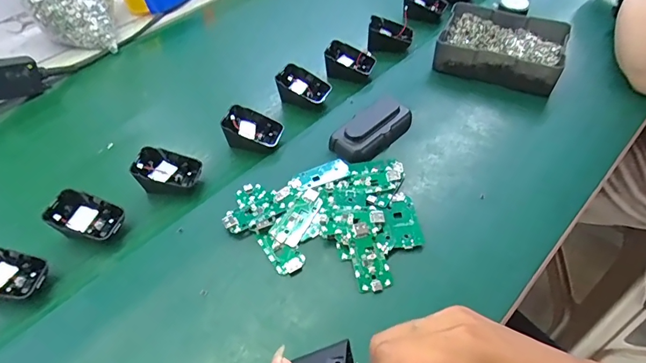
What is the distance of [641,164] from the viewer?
0.657m

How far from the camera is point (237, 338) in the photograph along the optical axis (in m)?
0.356

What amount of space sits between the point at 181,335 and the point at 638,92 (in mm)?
626

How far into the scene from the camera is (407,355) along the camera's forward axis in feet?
0.690

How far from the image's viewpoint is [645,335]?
1.058 metres

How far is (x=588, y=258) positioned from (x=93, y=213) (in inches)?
46.21

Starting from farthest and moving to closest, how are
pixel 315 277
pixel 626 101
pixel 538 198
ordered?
pixel 626 101 > pixel 538 198 > pixel 315 277

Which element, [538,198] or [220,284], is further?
[538,198]

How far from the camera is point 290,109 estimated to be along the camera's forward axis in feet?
1.863

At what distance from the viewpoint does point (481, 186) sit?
450mm

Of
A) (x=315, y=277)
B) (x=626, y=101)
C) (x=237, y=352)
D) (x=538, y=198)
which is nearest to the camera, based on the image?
(x=237, y=352)

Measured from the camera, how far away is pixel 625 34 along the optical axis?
552 millimetres

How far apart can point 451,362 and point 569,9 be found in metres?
0.771

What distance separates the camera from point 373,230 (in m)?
0.406

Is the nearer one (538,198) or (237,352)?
(237,352)

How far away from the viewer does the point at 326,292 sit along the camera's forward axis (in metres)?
0.380

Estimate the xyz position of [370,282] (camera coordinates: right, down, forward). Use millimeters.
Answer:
(43, 92, 380)

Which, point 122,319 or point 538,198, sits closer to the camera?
point 122,319

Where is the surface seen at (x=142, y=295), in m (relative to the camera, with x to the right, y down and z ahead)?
(-0.170, 0.107, 0.393)

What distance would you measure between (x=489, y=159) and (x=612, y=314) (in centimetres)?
57.8

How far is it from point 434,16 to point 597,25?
256 millimetres

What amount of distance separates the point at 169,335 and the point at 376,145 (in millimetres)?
286

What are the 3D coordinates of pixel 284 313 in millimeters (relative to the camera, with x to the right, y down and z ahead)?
(-34, 116, 367)
